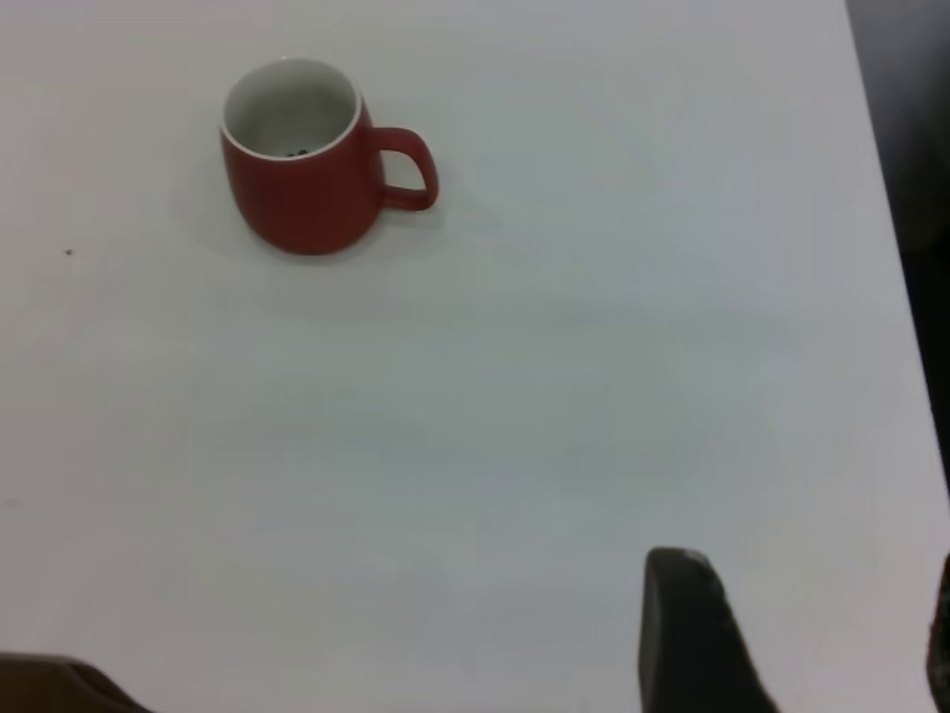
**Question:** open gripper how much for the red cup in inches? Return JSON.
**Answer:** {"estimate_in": 3.8}

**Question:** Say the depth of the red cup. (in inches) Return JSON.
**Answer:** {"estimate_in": 19.8}

